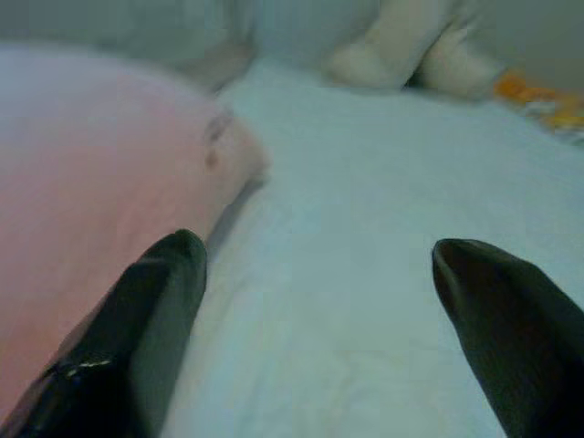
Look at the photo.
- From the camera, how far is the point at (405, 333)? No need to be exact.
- 12 in
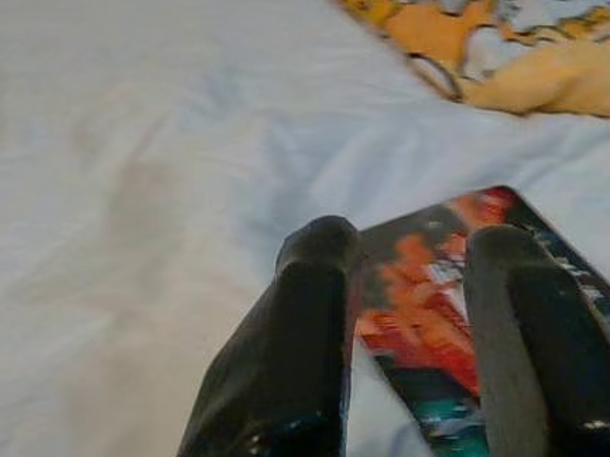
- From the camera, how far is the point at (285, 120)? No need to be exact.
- 16 in
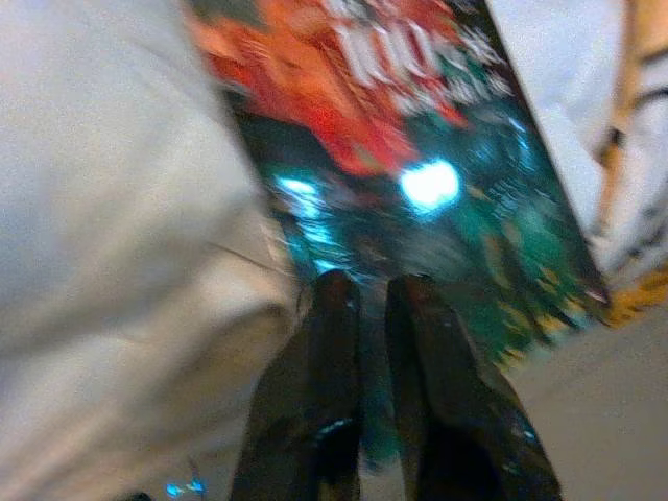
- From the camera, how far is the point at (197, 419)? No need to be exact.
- 6 in
